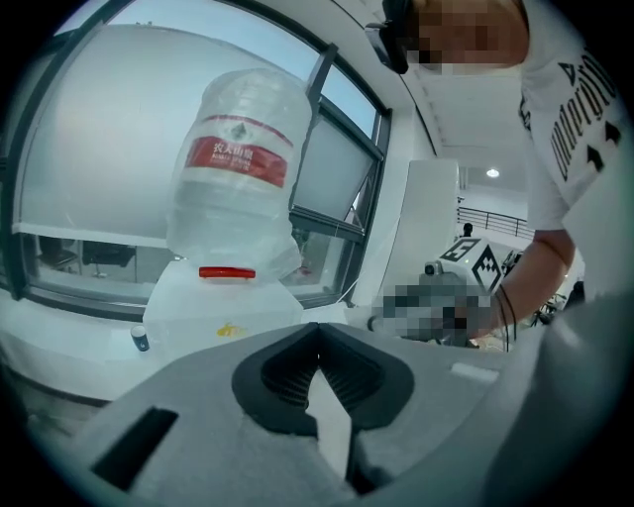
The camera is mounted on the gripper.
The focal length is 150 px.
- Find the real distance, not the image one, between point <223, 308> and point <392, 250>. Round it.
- 128cm
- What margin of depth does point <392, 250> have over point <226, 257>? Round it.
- 95cm
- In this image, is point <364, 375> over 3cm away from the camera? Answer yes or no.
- yes
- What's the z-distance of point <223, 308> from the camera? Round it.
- 22cm
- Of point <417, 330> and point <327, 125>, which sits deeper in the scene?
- point <327, 125>
